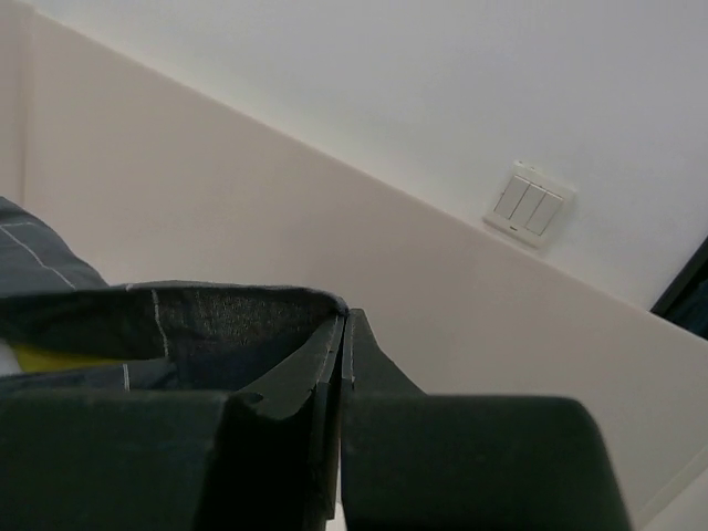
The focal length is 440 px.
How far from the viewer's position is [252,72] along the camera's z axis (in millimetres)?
657

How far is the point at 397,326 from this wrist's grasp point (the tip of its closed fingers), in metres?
0.50

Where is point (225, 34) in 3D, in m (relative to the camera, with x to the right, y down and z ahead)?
(-0.212, -0.347, 0.657)

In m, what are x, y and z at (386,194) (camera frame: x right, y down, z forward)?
(0.031, -0.095, 0.604)

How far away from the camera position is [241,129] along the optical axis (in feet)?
2.15

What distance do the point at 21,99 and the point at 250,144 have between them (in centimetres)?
47.9

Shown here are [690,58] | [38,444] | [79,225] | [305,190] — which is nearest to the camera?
[38,444]

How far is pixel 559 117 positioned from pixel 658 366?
33.2cm

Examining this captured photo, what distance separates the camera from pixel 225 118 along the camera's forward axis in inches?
25.99

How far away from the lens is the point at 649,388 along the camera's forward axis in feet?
1.77

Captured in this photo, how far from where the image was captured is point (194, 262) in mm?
753

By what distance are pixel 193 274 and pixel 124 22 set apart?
435 mm

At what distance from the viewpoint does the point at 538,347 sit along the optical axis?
1.893 feet

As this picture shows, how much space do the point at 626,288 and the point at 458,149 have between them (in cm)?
28.3

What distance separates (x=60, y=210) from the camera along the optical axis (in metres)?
0.84

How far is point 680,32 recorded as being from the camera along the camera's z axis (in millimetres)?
474

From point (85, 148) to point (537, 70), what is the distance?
758mm

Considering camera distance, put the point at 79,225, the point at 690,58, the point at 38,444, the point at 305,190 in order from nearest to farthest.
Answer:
the point at 38,444
the point at 690,58
the point at 305,190
the point at 79,225

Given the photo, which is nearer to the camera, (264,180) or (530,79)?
(530,79)

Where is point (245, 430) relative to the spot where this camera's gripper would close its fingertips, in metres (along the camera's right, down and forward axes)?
(-0.004, -0.005, -0.112)

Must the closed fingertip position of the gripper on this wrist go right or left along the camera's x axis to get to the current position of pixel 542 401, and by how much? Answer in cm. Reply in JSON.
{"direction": "right", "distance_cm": 2.0}

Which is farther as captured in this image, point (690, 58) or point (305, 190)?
point (305, 190)

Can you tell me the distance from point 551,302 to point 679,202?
0.19m

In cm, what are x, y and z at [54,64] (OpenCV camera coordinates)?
(-54.1, -34.6, 75.0)

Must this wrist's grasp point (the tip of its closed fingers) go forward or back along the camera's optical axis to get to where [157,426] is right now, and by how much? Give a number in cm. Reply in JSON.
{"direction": "back", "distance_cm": 11.7}

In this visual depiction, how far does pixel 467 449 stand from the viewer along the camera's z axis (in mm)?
31

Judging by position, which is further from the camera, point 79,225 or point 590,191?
point 79,225
